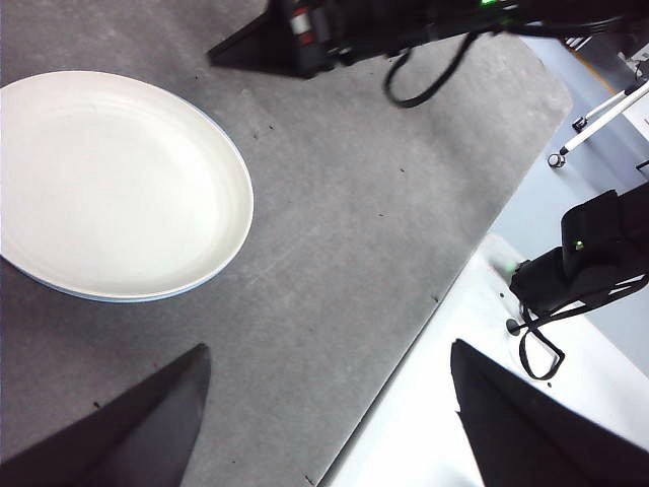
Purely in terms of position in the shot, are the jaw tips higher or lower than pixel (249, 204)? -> lower
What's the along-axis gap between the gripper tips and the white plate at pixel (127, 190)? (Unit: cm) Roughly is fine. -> 25
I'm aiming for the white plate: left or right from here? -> left
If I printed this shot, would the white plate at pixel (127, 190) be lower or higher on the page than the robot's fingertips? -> higher
